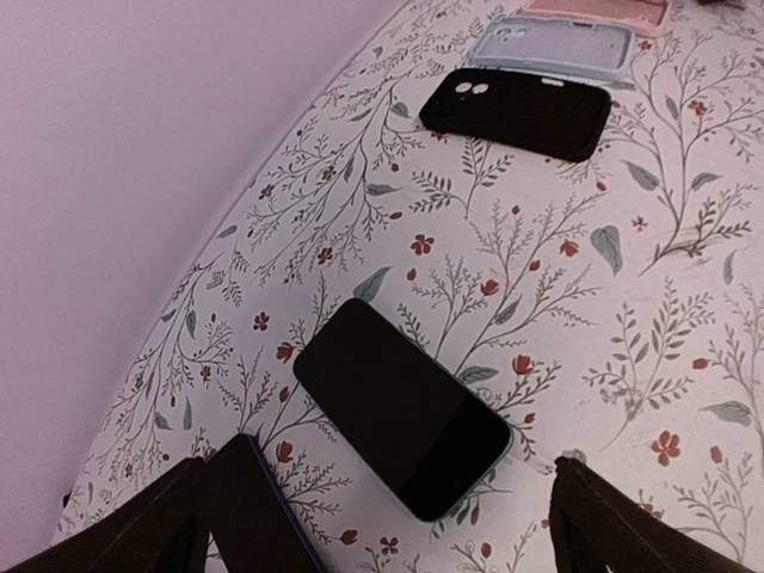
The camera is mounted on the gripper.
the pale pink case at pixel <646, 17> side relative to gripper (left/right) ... Right.
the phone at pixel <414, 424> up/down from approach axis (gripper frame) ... 3 inches down.
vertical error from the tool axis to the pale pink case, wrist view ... 8 inches up.
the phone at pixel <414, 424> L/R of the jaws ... Right.
